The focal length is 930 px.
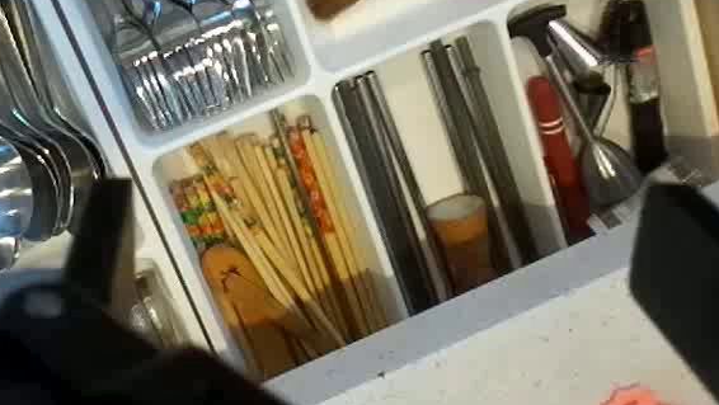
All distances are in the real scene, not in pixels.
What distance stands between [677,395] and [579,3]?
0.26 meters

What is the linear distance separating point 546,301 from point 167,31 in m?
0.28

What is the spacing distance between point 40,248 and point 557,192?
34.7cm

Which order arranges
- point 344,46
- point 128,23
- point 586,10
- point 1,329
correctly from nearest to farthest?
point 1,329 < point 128,23 < point 344,46 < point 586,10

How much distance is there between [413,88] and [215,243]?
0.17 meters

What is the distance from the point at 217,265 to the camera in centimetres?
60.1

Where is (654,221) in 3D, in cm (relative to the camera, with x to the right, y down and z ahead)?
(4.8, 0.3, 16.6)

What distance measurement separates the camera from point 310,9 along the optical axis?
575 millimetres

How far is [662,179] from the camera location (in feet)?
2.28

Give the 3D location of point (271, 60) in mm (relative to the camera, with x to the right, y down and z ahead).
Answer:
(-53, -86, 556)

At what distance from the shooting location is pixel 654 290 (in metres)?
0.17

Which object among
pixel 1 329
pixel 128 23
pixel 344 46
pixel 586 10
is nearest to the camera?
pixel 1 329

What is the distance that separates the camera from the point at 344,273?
25.19 inches

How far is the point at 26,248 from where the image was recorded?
55.2cm

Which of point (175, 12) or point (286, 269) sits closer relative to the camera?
point (175, 12)

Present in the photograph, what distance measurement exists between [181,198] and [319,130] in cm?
9.8

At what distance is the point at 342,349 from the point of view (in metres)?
0.59

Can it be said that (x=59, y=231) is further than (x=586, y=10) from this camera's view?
No

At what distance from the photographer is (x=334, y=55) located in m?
0.57

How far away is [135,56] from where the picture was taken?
1.736 ft

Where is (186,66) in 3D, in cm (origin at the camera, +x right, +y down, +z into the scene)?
(-10.2, -8.0, 54.0)

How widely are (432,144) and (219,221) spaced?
155 millimetres

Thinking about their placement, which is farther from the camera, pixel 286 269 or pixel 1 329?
pixel 286 269
